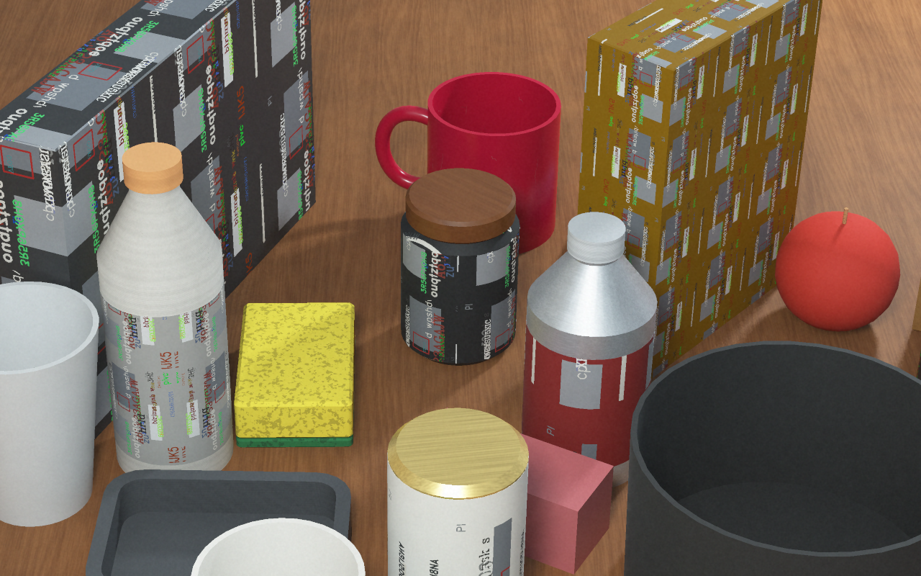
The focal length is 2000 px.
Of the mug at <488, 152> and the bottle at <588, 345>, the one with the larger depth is the mug.
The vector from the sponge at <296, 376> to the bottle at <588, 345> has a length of eighteen centimetres.
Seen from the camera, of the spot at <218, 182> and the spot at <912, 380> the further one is the spot at <218, 182>.
